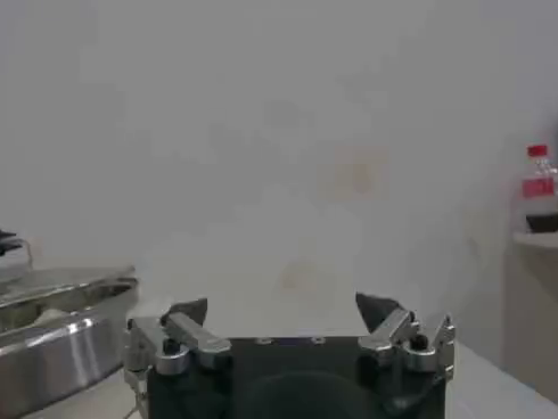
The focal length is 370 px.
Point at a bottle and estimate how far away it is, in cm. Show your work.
Location: (543, 211)
Edges: (535, 145), (546, 231)
Size in the image = sqrt((546 - 535)^2 + (231 - 145)^2) = 87 px
Real size: about 16.8 cm
Distance = focal length * real size / size in the image = 370 * 16.8 / 87 = 71.4 cm
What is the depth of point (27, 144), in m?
0.646
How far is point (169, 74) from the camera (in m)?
0.681
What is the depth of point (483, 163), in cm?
76.0
